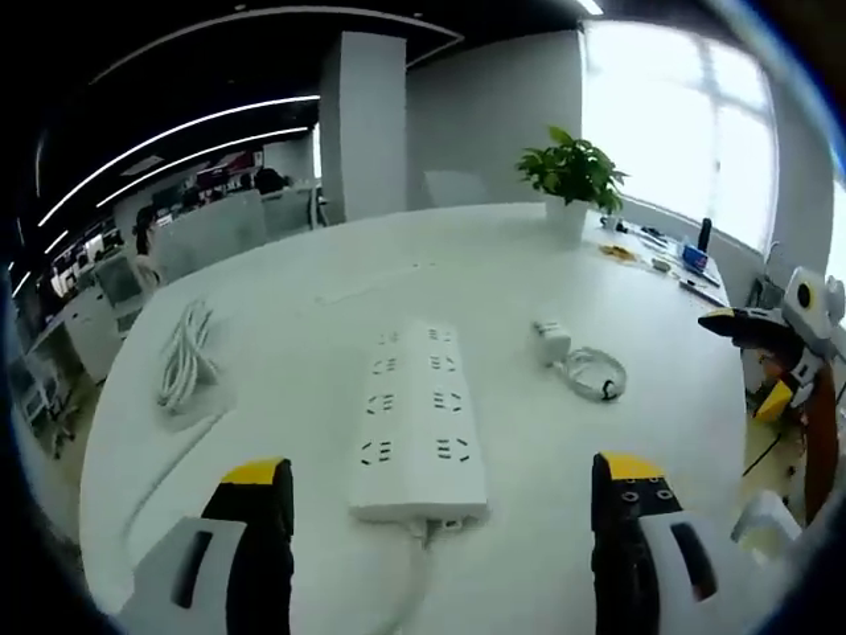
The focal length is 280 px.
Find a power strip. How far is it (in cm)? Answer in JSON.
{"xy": [417, 421], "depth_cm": 19.5}
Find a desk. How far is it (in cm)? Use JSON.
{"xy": [304, 330], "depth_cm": 35.3}
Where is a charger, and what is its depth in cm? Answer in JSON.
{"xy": [551, 340], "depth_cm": 27.6}
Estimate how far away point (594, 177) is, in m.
0.637
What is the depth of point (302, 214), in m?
1.648
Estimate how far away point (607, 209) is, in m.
0.718
